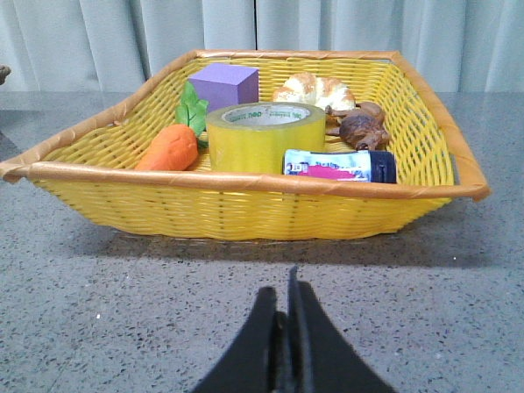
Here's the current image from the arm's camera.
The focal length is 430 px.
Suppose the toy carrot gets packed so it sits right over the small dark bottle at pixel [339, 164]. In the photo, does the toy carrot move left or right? right
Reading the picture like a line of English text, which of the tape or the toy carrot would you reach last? the tape
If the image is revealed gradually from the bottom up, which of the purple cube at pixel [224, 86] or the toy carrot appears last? the purple cube
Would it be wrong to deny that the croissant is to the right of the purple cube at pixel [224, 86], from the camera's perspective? yes
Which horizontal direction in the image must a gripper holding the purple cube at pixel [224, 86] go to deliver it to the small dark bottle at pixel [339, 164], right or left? right
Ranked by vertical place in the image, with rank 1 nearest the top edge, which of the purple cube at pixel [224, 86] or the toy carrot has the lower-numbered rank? the purple cube
